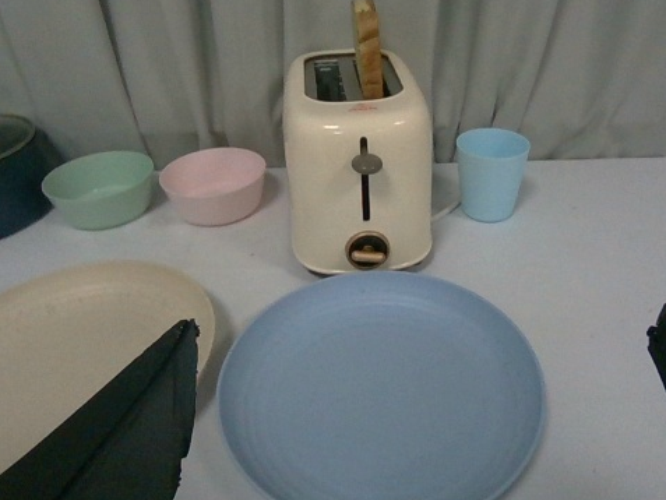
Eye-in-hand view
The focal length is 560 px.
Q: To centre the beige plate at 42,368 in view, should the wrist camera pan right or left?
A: left
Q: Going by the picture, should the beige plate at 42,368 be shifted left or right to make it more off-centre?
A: left
